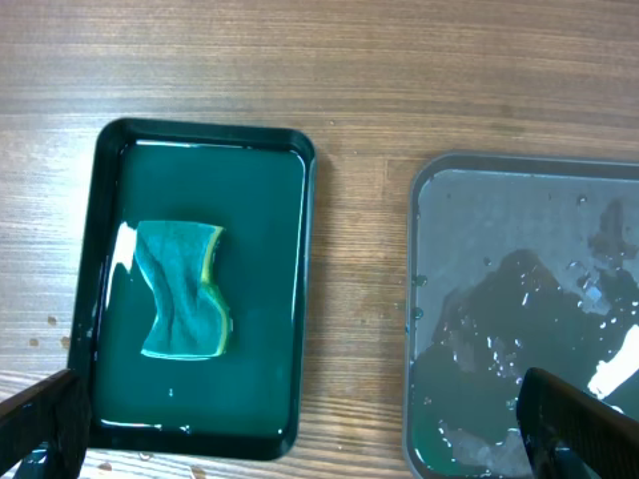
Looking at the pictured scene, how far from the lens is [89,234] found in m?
0.359

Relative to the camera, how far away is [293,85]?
41.7cm

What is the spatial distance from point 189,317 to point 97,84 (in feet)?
0.806

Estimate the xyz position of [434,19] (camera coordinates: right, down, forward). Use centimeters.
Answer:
(11.4, -21.9, 43.3)

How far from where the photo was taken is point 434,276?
39.7 centimetres

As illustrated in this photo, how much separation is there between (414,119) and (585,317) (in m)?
0.240

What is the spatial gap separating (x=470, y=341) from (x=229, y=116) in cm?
30.5

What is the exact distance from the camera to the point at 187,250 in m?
0.362

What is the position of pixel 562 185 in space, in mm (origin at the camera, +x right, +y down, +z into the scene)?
(229, -51, 414)

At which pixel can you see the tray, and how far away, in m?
(570, 173), 0.414 m

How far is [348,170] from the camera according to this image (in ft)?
1.338

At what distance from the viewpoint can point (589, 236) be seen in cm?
40.8

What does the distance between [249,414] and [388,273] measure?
6.85 inches

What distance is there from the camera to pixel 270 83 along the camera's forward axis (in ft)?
1.367

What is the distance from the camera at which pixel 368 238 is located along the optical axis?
40.0 centimetres
